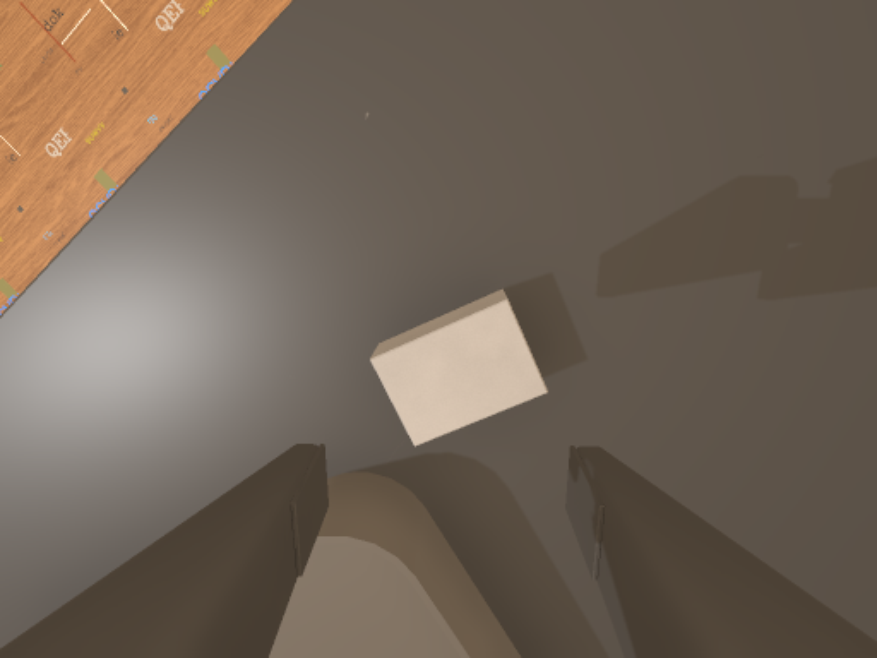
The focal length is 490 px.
### Forward gap along the tool axis between gripper tips and the block, in centimetres?
Moving straight along its axis, the tool tip reaches the level of the block after 8.9 cm.

### Forward gap along the tool axis between gripper tips and the point at (855,499), in centimetres?
Moving straight along its axis, the tool tip reaches the level of the point at (855,499) after 11.0 cm.

### Forward gap along the tool axis between gripper tips and the point at (317,112), in centimetres?
Moving straight along its axis, the tool tip reaches the level of the point at (317,112) after 11.9 cm.

### Forward gap along the tool axis between gripper tips and the point at (605,441), in centimetres?
Moving straight along its axis, the tool tip reaches the level of the point at (605,441) after 11.3 cm.

